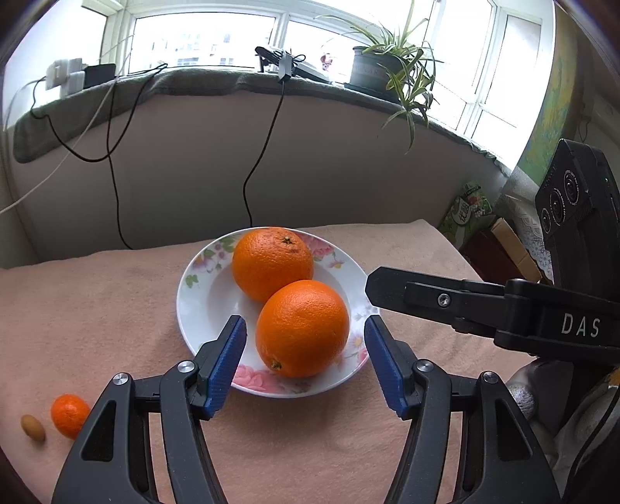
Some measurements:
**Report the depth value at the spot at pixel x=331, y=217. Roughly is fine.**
21 in

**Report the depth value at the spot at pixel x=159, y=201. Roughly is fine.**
13 in

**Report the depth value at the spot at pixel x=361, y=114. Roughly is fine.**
15 in

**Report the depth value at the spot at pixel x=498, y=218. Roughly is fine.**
25 in

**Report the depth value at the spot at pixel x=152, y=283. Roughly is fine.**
8 in

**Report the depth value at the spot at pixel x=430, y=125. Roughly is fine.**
17 in

